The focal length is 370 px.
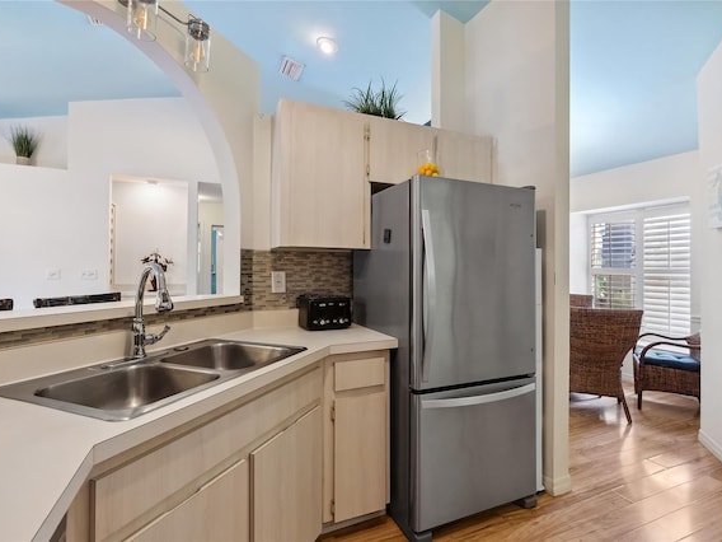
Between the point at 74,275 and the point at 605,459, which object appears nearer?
the point at 605,459

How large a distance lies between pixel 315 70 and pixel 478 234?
2511 millimetres

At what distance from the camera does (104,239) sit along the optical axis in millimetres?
3823

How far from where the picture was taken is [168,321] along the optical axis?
1.67m

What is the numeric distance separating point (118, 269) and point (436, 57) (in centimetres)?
408

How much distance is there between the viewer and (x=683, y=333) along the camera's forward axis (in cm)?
400

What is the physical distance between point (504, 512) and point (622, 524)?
21.6 inches

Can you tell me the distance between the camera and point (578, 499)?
201 centimetres

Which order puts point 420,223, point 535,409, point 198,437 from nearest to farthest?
point 198,437 < point 420,223 < point 535,409

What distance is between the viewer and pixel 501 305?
1852 mm

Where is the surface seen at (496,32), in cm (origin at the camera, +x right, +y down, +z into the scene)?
(93, -164, 253)

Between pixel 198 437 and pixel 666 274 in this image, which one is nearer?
pixel 198 437

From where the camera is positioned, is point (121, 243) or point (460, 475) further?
point (121, 243)

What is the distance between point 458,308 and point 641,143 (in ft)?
11.9

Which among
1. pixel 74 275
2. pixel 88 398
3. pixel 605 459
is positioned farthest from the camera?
pixel 74 275

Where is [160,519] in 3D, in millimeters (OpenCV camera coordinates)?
(-487, 606, 913)

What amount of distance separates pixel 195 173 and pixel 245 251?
2.29 metres

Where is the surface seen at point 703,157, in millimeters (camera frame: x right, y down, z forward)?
(2522, -837, 2684)

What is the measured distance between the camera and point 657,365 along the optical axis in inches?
132

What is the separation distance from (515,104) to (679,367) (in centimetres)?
281

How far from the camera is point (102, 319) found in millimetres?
1387

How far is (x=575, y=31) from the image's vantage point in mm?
2583

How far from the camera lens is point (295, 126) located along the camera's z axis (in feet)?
6.48
